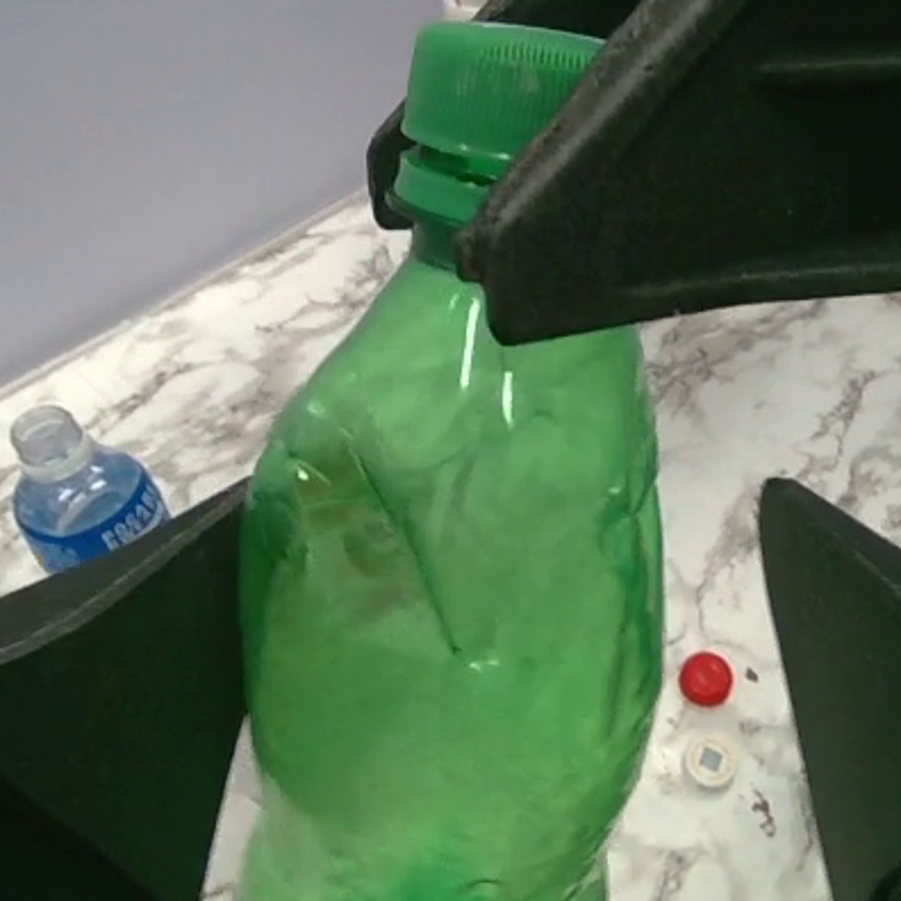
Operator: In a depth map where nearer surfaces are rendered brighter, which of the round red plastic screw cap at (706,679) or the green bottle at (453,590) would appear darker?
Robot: The round red plastic screw cap.
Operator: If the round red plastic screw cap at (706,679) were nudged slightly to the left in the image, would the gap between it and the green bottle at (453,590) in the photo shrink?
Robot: Yes.
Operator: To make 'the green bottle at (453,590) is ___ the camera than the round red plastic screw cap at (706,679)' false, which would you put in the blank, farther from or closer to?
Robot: Farther from.
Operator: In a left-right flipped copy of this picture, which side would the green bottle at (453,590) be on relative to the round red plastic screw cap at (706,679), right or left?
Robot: Right.
